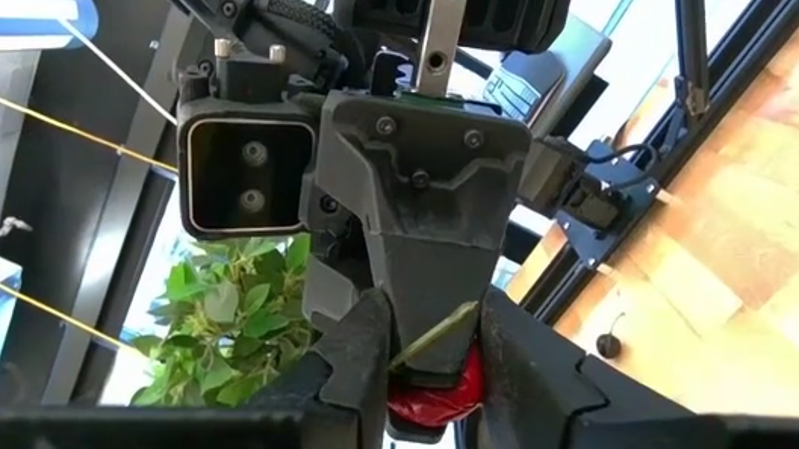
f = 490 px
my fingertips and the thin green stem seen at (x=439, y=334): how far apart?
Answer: 0.4 inches
